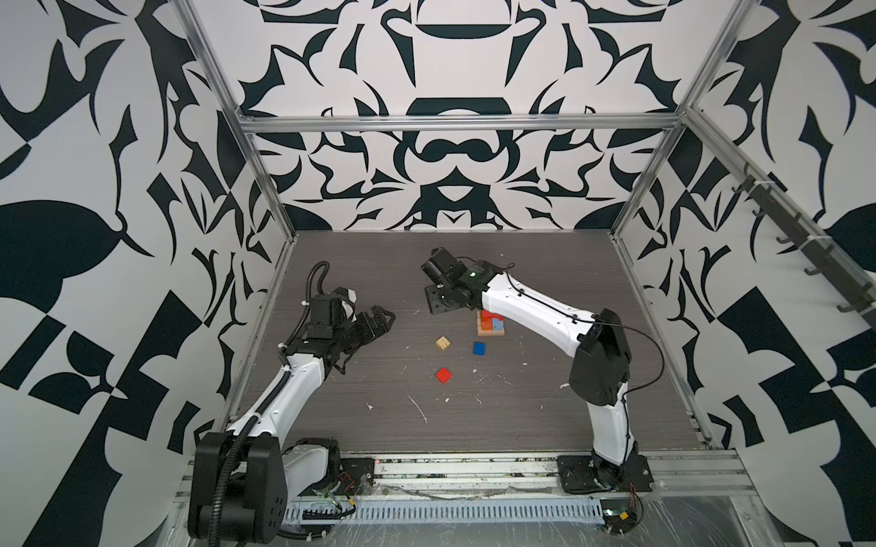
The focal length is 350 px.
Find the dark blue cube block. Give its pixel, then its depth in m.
(481, 348), 0.949 m
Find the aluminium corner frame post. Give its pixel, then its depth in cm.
(278, 203), 116.7 cm
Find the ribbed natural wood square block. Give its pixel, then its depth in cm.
(442, 342), 94.7 cm
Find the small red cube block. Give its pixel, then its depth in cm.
(443, 375), 89.6 cm
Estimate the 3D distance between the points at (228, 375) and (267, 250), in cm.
40.2
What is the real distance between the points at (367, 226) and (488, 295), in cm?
78.8
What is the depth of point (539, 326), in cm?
55.6
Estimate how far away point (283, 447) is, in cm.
47.6
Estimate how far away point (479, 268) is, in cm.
63.4
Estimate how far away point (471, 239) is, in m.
1.27
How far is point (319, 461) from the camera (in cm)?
62.7
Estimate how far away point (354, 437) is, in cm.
81.1
